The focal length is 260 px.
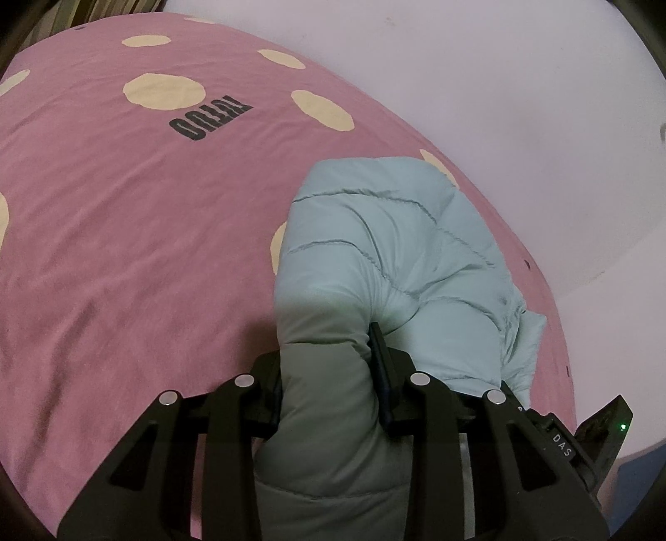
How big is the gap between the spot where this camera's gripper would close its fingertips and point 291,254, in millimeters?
48

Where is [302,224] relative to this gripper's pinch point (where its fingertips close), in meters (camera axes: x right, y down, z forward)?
(-0.017, -0.061, 0.012)

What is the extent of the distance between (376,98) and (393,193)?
0.504 metres

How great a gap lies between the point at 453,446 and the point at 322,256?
0.327 ft

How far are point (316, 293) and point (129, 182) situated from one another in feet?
0.465

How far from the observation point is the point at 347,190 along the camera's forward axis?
156 millimetres

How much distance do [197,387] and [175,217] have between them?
0.331 ft

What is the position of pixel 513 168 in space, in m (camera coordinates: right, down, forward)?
(0.470, -0.266, 0.504)

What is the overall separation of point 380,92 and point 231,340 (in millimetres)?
618

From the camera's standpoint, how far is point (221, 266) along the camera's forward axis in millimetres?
142

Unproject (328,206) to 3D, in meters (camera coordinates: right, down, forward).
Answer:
(-0.003, -0.038, 0.147)

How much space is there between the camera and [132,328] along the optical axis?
9.4 centimetres

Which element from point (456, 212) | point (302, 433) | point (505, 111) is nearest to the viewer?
point (302, 433)

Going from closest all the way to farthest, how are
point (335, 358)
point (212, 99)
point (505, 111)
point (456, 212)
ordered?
point (335, 358) < point (456, 212) < point (212, 99) < point (505, 111)

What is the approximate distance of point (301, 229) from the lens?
0.140 metres

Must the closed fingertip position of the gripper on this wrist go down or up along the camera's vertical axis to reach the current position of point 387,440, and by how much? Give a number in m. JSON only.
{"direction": "down", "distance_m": 0.028}

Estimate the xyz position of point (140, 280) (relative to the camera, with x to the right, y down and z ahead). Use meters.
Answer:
(-0.101, 0.005, 0.107)

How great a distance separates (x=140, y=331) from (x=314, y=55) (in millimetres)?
674

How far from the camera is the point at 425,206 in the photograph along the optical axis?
0.166 metres

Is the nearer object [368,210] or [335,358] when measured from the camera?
[335,358]

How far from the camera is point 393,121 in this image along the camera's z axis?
0.469 metres

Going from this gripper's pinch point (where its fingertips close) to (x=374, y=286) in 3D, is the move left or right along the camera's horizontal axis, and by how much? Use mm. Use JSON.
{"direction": "right", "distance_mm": 22}

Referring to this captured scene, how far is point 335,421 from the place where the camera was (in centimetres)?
7.6

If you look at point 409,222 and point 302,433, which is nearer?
point 302,433

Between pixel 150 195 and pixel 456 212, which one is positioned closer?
pixel 150 195

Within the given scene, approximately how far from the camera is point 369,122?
389mm

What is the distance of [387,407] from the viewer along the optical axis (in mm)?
72
